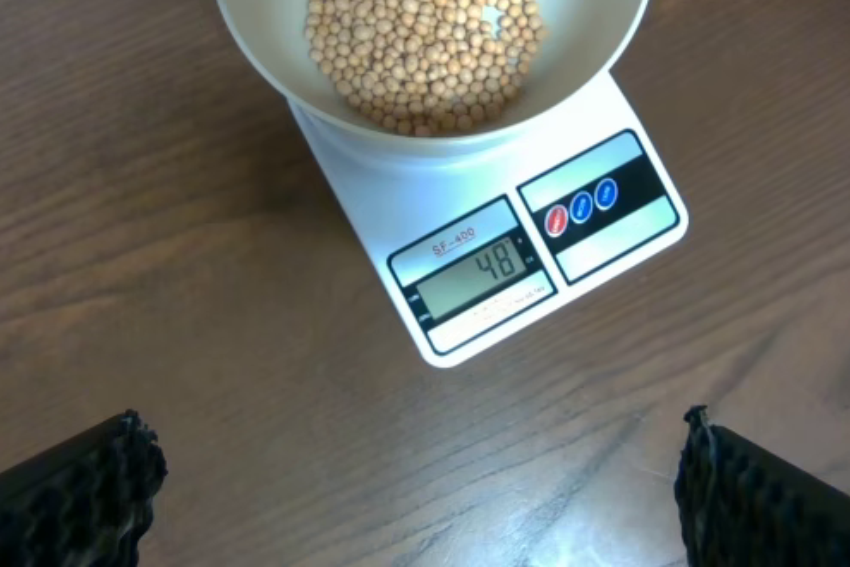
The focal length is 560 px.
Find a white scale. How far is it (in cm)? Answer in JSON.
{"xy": [497, 231], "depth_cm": 27.3}
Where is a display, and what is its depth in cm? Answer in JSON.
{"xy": [493, 265], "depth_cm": 27.3}
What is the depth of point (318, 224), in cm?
29.3
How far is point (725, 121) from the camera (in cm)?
30.2
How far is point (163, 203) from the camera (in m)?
0.295
